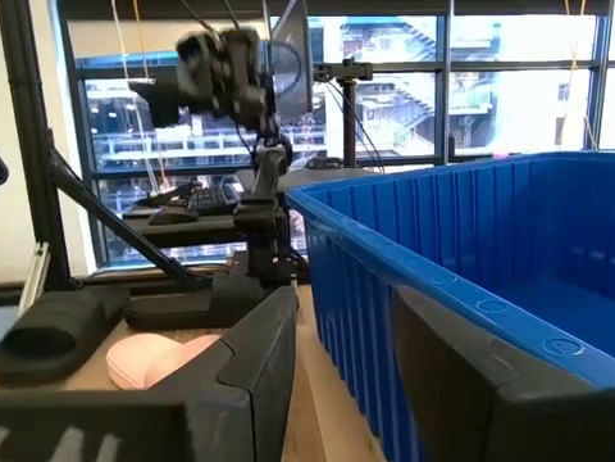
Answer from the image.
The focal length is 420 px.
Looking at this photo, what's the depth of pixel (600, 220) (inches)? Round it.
Approx. 23 in.
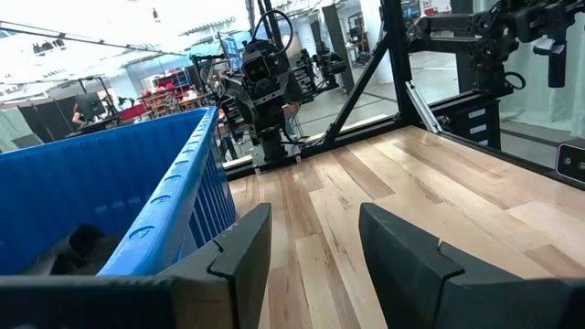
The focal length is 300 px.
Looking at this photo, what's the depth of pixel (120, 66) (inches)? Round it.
Approx. 215 in.
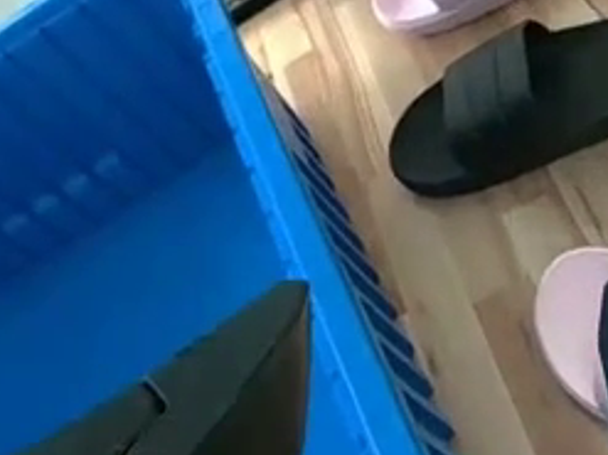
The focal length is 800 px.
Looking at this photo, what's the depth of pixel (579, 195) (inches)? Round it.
Approx. 20 in.
